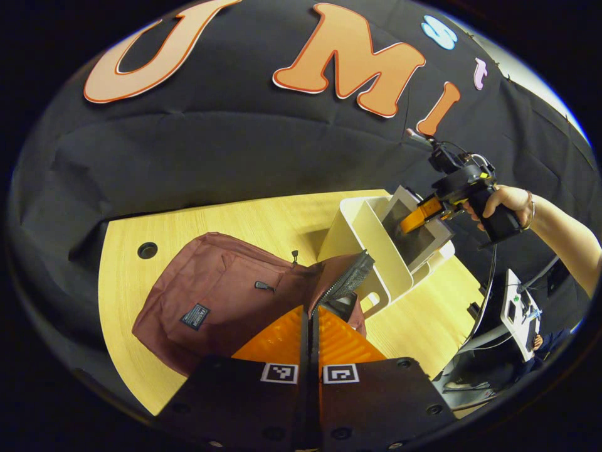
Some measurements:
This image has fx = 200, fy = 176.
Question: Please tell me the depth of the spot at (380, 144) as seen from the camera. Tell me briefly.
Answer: Close to 56.1 centimetres.

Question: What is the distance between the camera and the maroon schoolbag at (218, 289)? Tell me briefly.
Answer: About 27.5 centimetres.

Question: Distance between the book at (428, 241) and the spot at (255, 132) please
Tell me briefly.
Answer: Estimated: 42.7 centimetres.

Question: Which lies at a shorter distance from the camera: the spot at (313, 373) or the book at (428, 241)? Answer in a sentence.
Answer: The spot at (313, 373) is the nearer one.

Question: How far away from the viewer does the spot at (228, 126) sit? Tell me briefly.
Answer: Approximately 32.9 centimetres.

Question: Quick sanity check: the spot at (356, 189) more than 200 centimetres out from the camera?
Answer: nope

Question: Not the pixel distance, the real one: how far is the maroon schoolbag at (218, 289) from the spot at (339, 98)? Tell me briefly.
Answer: Looks like 48.9 centimetres.

